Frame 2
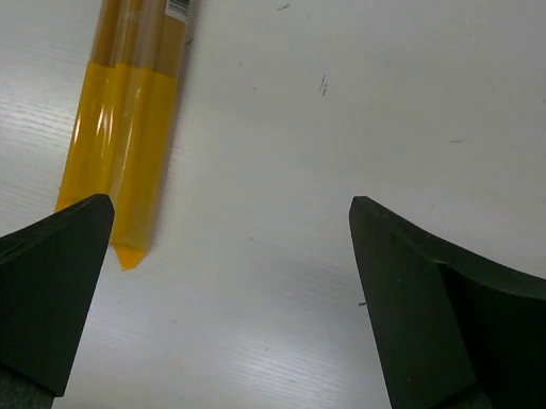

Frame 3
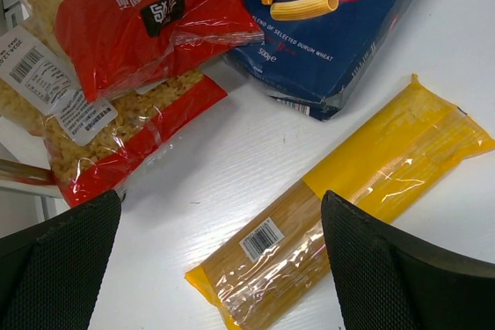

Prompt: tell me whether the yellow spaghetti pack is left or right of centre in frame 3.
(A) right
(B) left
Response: (A) right

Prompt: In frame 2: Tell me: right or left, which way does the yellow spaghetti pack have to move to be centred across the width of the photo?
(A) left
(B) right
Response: (B) right

